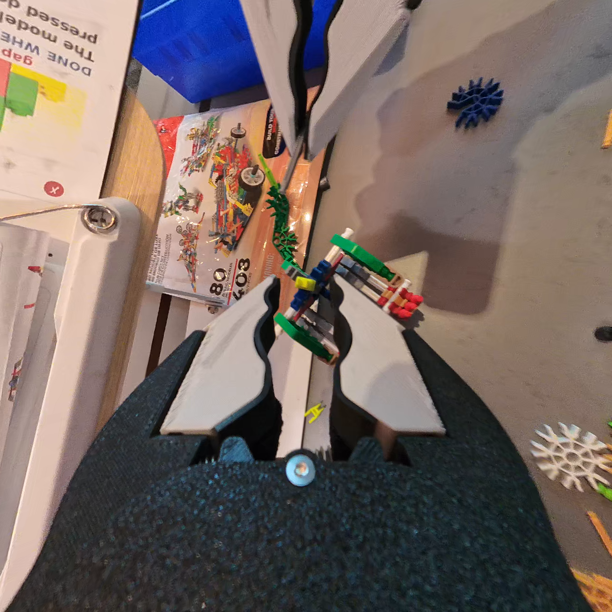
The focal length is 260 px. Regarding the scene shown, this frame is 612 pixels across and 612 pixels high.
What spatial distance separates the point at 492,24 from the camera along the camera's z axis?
21.2 cm

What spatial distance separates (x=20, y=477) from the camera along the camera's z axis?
0.338 feet

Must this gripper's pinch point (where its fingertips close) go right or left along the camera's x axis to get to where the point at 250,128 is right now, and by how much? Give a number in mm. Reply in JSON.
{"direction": "left", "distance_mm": 63}

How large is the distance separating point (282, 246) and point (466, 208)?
15.7cm

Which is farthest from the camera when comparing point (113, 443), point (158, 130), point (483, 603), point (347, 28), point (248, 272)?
point (158, 130)

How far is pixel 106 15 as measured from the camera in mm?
113

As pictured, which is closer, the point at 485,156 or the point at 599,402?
the point at 599,402

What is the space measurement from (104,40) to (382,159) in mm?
205

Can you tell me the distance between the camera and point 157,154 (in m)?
0.13

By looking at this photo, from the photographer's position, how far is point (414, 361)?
8.1 cm

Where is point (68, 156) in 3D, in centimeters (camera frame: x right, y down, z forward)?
(-10.4, -6.5, 11.2)

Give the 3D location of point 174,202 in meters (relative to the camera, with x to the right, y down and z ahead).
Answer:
(-0.174, -0.137, 0.339)

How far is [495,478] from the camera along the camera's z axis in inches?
2.10

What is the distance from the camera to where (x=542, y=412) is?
0.17 m

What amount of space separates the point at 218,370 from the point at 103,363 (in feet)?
0.24

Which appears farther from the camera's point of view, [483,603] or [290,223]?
[290,223]

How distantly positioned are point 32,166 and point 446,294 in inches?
9.93

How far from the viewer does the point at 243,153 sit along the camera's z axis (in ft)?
0.97

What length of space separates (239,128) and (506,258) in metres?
0.30

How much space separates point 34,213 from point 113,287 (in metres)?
0.04

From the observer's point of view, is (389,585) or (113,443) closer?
(389,585)

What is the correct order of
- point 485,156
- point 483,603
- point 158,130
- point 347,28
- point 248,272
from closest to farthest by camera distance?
point 483,603, point 347,28, point 485,156, point 248,272, point 158,130

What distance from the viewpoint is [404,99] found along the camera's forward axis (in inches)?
9.32

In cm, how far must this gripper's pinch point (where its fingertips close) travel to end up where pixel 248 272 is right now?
14.0

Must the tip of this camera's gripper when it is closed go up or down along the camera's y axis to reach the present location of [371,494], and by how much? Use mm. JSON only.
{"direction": "down", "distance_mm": 50}

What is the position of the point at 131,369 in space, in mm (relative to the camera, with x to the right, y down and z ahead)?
(-243, 88, 357)

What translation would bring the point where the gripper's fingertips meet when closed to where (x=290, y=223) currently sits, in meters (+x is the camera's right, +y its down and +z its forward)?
(-0.016, -0.065, 0.099)
